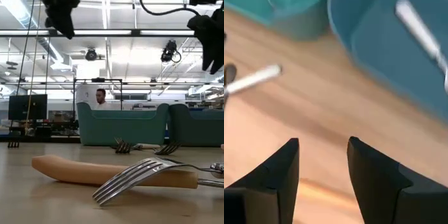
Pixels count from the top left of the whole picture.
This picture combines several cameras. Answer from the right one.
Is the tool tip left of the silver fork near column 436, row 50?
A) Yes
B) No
A
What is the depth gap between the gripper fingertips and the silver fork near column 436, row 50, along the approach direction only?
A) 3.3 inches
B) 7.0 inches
B
